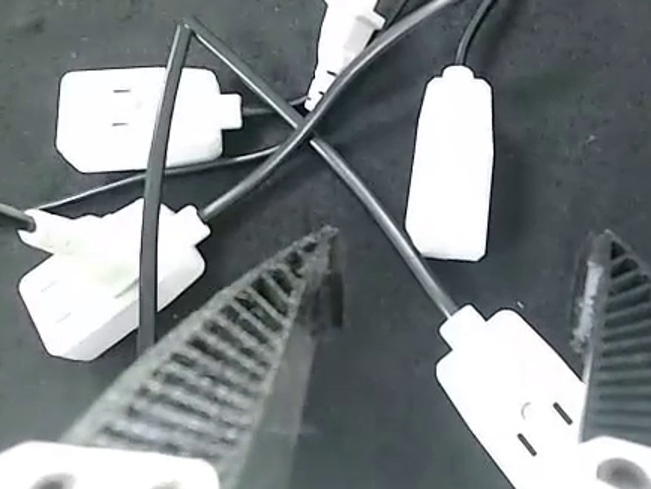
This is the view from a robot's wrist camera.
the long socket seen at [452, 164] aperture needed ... 1 in.
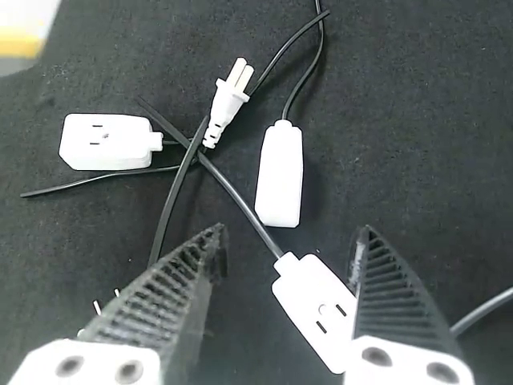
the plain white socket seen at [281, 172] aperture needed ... 1 in.
